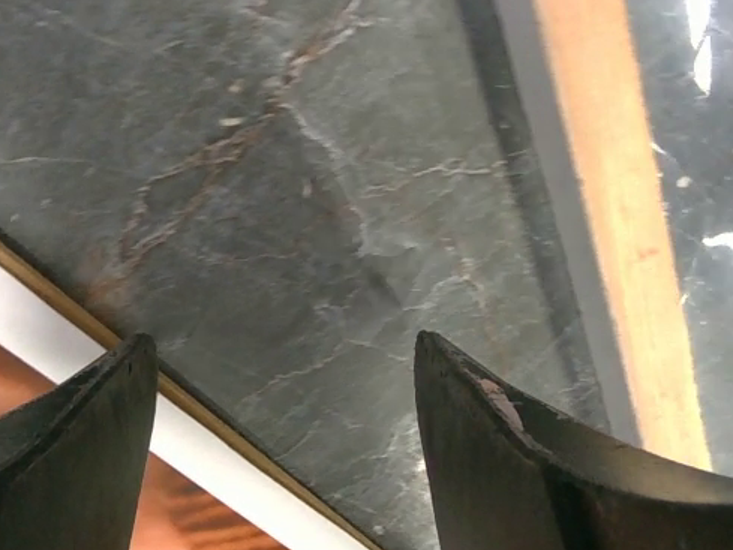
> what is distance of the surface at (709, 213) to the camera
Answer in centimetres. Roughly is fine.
roughly 16 centimetres
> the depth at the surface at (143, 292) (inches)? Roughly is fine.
roughly 6 inches
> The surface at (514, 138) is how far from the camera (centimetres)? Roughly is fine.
roughly 14 centimetres
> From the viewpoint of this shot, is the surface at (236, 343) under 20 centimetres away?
yes
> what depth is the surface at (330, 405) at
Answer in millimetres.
roughly 168 millimetres
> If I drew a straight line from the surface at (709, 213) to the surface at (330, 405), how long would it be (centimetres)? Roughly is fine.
roughly 10 centimetres
